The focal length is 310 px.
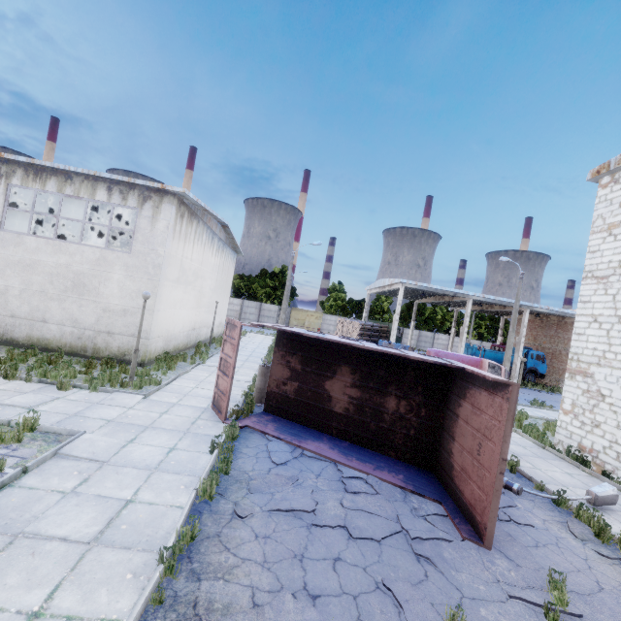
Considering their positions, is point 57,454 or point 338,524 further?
point 57,454

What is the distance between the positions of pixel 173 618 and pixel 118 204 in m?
14.9

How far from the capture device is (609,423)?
34.6 feet

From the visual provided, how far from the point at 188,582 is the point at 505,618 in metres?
4.39

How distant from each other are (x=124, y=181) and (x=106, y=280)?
443 centimetres

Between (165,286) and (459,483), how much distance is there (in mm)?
13772

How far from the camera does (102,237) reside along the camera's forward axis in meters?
29.3

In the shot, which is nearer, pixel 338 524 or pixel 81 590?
pixel 81 590

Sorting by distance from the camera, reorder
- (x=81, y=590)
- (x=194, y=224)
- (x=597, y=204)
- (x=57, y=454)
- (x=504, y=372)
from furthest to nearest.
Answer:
1. (x=194, y=224)
2. (x=597, y=204)
3. (x=504, y=372)
4. (x=57, y=454)
5. (x=81, y=590)

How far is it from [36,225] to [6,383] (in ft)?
89.3

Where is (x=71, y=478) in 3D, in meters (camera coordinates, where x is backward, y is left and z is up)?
(-5.70, 4.39, -3.09)

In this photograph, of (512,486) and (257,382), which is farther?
(257,382)

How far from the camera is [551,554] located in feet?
19.5

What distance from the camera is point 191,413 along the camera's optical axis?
31.7 feet

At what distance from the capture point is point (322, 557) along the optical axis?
16.0ft

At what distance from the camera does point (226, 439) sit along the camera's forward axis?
8.22 meters

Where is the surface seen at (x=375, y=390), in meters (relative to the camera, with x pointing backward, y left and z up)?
(-9.03, -1.91, -2.33)

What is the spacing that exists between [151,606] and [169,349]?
14.2 metres

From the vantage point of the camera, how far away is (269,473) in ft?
23.0

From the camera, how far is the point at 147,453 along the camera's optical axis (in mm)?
6988

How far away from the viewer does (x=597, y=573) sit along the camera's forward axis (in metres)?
5.61

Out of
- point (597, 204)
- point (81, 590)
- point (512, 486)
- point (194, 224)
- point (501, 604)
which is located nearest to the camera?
point (81, 590)

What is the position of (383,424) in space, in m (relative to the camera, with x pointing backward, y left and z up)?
(-8.86, -2.09, -3.25)
